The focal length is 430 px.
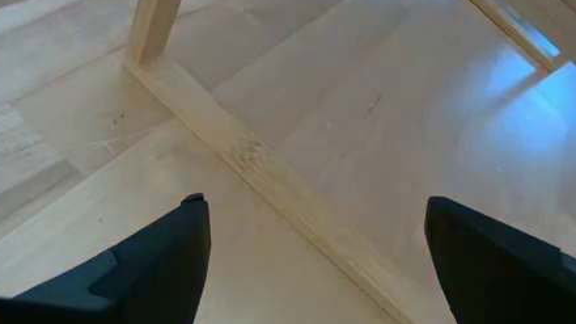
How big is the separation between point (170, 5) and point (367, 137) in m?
0.147

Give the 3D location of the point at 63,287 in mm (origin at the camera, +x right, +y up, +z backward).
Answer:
(-32, -18, -61)

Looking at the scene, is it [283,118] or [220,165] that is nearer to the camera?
[220,165]

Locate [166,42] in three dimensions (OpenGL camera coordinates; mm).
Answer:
(-69, 68, -235)

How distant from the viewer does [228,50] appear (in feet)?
0.834

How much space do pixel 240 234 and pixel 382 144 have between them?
0.403ft

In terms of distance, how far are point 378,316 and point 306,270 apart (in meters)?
0.045

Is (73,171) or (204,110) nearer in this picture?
(73,171)

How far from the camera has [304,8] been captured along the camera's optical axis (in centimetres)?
31.0

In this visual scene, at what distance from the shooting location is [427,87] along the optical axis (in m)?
0.335

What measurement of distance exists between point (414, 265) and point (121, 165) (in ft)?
0.547

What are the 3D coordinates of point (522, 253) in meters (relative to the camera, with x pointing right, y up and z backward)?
(0.041, -0.016, -0.075)

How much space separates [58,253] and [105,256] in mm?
110

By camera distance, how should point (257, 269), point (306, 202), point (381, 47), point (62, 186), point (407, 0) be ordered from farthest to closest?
point (407, 0)
point (381, 47)
point (306, 202)
point (257, 269)
point (62, 186)

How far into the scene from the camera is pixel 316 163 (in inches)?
9.68

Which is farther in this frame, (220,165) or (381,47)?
(381,47)

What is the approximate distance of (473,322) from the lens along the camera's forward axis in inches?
3.42

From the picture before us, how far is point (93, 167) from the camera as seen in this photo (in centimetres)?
18.5

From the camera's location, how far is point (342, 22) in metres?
0.323

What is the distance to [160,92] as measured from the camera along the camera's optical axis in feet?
0.714

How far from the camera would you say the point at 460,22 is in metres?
0.414

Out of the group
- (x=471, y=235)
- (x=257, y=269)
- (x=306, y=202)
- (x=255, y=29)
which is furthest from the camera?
(x=255, y=29)

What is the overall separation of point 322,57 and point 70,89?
0.542 ft
